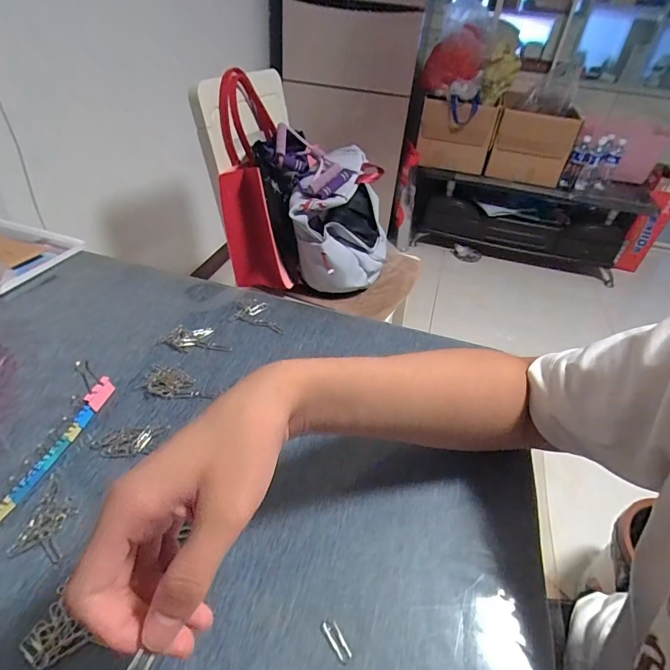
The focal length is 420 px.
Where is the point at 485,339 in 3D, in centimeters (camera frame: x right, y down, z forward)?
(94.6, 3.1, 265.0)

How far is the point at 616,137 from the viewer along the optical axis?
223.8 cm

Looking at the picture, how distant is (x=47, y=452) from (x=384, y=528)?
0.293 meters

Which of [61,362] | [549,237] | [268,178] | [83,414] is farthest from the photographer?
[549,237]

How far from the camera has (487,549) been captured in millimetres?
334

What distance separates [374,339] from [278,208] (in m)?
0.661

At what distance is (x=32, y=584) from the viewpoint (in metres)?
0.287

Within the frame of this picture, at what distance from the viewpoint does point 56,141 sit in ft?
4.821

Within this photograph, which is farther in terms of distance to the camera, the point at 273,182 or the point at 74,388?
the point at 273,182

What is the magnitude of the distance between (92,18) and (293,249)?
3.260 ft

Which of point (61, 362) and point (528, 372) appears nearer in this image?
point (528, 372)

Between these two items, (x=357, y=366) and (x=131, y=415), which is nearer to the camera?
(x=357, y=366)

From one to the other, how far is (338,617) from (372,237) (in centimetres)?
98.8

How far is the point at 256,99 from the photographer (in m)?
1.121

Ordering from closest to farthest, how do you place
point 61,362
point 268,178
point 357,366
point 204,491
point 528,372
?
point 204,491 < point 357,366 < point 528,372 < point 61,362 < point 268,178

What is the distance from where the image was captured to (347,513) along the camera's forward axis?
1.141 feet

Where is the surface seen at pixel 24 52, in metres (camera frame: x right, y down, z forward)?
(-0.981, -0.894, 1.332)

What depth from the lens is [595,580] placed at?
3.270ft

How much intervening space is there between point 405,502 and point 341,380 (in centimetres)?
15.5

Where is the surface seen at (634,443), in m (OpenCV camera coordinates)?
(0.207, 0.075, 0.291)

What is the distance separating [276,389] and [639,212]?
280.2cm

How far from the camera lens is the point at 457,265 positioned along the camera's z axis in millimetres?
2489

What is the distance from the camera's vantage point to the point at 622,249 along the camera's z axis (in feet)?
7.962
